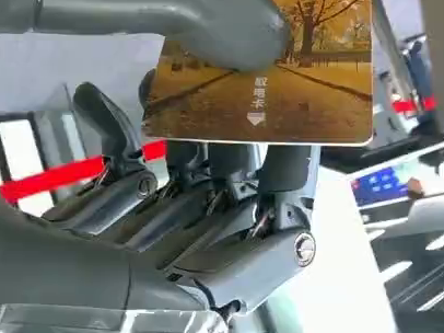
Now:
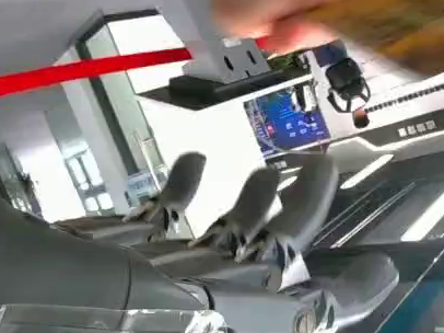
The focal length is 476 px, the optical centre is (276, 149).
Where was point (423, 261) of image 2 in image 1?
out of view
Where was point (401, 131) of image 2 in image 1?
out of view
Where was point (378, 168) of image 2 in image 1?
out of view
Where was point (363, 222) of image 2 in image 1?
out of view
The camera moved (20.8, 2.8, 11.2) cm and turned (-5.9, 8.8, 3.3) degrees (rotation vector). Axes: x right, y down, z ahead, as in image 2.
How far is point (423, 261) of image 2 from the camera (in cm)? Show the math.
Match in image 1: out of view, so can't triangulate
Depth: about 394.0 cm
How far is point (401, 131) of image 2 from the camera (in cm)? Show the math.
Match in image 1: out of view, so can't triangulate
Depth: about 722.8 cm
